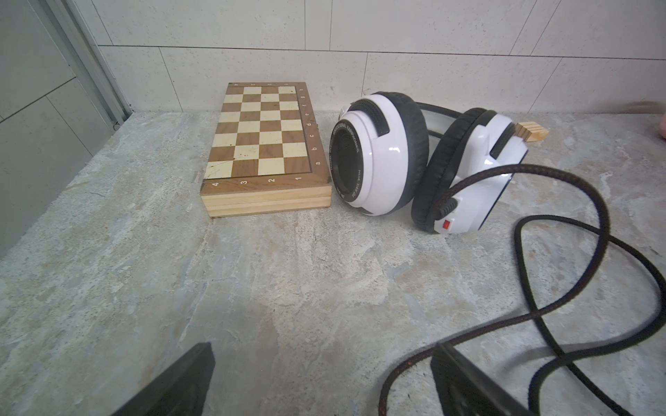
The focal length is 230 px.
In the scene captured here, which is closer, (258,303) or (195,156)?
(258,303)

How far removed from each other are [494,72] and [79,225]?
23.70 inches

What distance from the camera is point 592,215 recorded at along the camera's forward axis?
0.255 m

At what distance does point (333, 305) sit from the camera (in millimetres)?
179

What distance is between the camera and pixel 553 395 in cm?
15.0

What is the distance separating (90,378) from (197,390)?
0.408 ft

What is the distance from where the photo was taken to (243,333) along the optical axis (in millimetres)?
165

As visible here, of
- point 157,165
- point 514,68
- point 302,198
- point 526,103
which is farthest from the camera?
point 526,103

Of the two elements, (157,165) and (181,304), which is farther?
(157,165)

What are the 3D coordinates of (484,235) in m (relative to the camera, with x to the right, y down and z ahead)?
(0.161, 0.014, 0.231)

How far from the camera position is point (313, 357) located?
0.157 m

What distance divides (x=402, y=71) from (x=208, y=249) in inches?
15.33

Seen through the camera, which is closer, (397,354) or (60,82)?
(397,354)

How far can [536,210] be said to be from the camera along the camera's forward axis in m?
0.257

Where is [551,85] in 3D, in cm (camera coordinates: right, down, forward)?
(41.4, -22.9, 42.0)

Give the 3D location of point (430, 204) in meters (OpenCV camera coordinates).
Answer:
(0.089, -0.013, 0.192)

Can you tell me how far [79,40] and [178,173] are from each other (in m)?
0.239

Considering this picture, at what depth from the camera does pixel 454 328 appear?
17.3 cm

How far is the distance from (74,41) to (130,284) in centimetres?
34.5

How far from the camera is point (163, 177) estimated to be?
0.869 feet

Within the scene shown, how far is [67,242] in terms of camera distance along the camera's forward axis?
0.206 meters

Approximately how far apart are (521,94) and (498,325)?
0.451 m

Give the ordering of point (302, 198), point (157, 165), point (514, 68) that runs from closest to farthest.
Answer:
1. point (302, 198)
2. point (157, 165)
3. point (514, 68)
